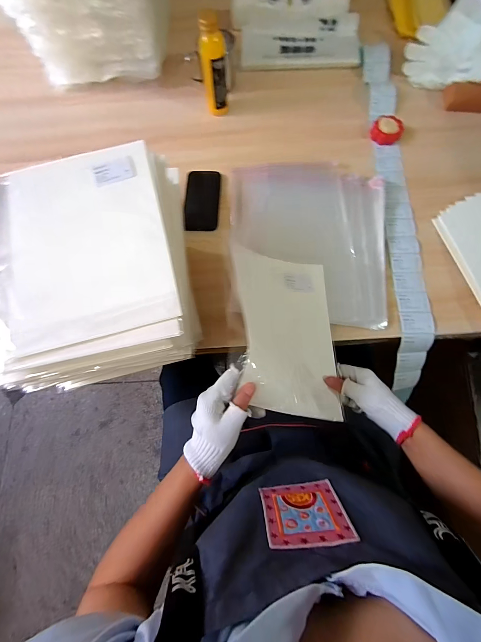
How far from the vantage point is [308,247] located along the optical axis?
0.589 meters

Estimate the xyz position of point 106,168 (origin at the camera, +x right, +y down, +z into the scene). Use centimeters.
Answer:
(-19.4, -22.2, 41.9)

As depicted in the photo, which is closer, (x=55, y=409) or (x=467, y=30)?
(x=467, y=30)

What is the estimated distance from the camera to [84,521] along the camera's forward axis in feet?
3.637

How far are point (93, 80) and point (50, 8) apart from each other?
0.460 feet

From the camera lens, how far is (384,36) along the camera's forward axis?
2.545ft

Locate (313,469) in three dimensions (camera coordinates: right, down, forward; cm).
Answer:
(8.8, 18.0, 34.9)

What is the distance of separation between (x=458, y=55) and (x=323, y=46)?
299 millimetres

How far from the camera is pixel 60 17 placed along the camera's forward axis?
600 millimetres

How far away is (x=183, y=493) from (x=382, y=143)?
78.2 cm

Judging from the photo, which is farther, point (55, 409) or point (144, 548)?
point (55, 409)

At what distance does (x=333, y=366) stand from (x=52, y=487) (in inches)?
49.87

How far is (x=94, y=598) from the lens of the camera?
0.320m

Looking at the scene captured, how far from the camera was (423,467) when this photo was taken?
0.413 m

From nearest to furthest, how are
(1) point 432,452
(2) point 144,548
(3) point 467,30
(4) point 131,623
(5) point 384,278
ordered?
1. (4) point 131,623
2. (2) point 144,548
3. (1) point 432,452
4. (5) point 384,278
5. (3) point 467,30

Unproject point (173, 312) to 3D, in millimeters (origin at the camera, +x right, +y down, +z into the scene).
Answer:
(-81, -10, 350)

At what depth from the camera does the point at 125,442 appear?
121.7 centimetres

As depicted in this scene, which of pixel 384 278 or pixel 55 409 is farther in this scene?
pixel 55 409

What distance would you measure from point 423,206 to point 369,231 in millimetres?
181

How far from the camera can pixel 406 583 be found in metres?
0.185

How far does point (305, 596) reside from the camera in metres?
0.192

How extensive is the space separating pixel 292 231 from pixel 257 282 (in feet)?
0.490

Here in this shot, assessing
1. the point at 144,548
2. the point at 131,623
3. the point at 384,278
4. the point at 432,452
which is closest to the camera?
the point at 131,623
